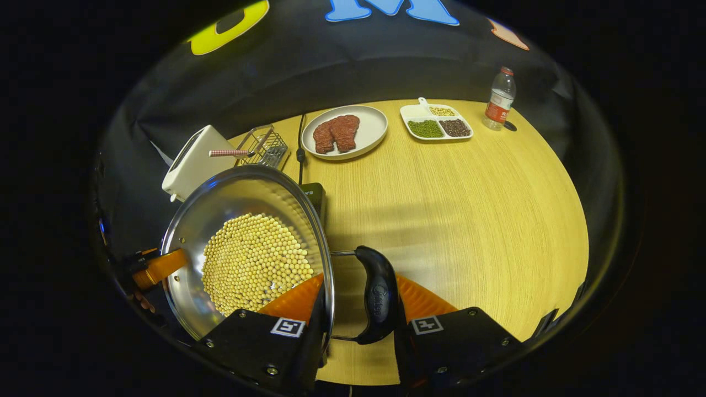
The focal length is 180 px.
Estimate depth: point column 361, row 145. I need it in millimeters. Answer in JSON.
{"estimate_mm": 368}
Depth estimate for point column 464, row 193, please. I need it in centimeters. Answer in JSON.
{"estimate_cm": 26.8}
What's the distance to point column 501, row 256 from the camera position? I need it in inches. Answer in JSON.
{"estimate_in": 7.8}
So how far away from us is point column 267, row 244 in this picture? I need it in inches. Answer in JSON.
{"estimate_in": 7.4}
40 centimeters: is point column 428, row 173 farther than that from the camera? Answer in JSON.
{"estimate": false}
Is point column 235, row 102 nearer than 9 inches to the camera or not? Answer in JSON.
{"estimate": false}
